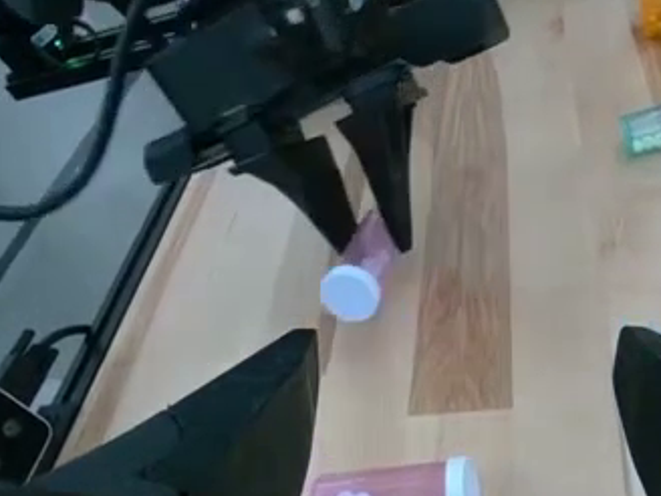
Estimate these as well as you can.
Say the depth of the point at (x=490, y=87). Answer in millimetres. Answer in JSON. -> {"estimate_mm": 435}
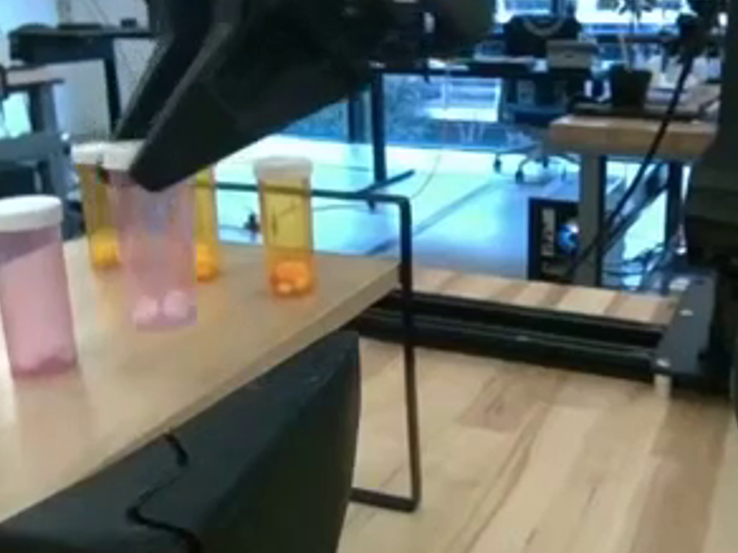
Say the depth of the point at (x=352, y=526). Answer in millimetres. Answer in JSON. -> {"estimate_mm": 461}
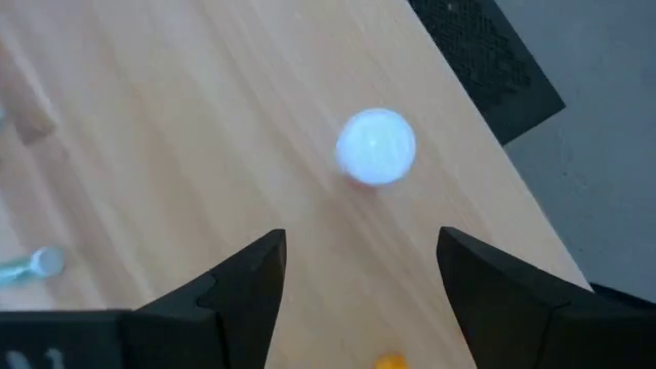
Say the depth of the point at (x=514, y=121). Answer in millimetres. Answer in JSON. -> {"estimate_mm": 599}
